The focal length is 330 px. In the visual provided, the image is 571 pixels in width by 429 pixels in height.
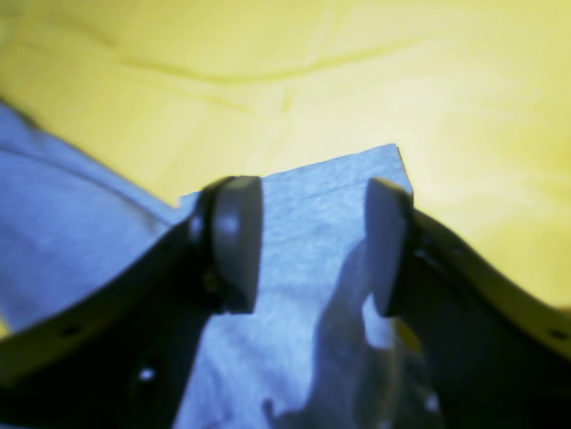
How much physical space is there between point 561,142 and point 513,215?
1.94 inches

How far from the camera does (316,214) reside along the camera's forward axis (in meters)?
0.219

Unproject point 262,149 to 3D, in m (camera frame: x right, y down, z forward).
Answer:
(-0.017, -0.050, 0.251)

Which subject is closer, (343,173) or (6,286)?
(343,173)

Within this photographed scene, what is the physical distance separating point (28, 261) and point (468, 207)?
38.9 centimetres

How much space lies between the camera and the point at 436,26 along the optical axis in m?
0.217

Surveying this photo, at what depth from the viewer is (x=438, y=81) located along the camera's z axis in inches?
8.16

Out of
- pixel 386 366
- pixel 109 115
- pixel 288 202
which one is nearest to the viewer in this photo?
pixel 386 366

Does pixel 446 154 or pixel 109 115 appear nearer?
pixel 446 154

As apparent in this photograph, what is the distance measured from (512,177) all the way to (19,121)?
499mm

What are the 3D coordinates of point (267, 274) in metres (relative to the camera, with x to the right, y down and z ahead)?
(-0.012, 0.041, 0.223)

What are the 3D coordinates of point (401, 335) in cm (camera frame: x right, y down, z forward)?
(5.9, 6.1, 16.1)

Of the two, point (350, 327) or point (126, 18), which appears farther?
point (126, 18)

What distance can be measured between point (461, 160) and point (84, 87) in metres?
0.380

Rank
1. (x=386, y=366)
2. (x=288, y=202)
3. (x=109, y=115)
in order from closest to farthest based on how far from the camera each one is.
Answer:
(x=386, y=366) < (x=288, y=202) < (x=109, y=115)

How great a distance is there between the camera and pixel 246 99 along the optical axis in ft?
0.883

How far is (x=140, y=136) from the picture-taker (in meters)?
0.310

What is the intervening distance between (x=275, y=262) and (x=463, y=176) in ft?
0.428

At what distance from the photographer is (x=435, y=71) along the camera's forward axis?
0.209 metres

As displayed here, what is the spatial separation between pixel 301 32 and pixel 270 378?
25.7 centimetres

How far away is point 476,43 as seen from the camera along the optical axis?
0.203m

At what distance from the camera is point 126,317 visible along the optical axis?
0.207 feet

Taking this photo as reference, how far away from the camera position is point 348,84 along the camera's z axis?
0.234 meters
